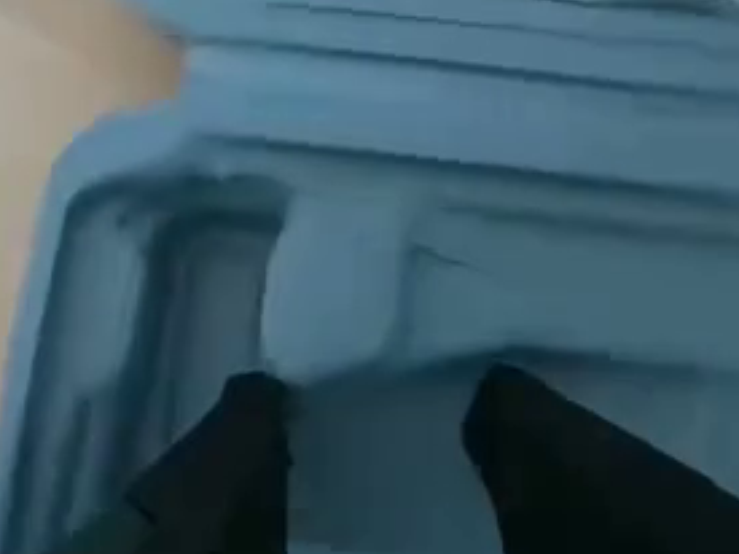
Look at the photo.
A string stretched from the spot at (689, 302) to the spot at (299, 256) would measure 49mm.
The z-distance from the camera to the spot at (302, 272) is 110mm.
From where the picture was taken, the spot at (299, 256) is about 111mm away.
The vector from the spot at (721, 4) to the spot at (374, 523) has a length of 83mm.
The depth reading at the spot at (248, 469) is 78mm.
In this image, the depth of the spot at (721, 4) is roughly 120mm.
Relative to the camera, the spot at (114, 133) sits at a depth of 110mm.
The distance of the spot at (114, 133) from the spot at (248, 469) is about 52mm.
